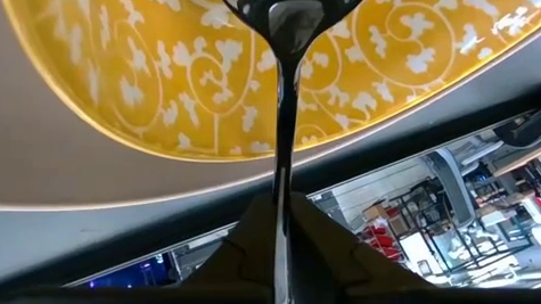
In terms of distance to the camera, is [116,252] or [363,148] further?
[363,148]

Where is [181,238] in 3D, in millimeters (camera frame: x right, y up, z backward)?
(-83, -80, -339)

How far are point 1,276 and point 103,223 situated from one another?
10.9 cm

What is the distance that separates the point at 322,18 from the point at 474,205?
7.445ft

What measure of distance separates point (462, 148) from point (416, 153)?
1.86 metres

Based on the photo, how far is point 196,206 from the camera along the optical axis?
1.092 ft

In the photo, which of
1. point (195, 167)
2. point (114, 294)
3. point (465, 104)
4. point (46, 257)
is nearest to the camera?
point (114, 294)

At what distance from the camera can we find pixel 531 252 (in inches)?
115.18

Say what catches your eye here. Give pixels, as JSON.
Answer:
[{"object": "yellow patterned dish", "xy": [162, 75]}]

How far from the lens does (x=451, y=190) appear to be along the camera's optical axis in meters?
2.13

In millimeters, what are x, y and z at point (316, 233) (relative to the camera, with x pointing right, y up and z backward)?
(9, -17, -79)

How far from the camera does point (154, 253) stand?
13.10 inches

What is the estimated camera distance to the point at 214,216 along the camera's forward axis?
1.135 ft

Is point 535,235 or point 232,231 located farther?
point 535,235

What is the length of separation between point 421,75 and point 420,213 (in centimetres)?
366.6

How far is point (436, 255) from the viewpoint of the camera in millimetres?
3326

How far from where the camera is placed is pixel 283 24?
8.3 cm

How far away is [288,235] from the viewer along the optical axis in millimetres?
91
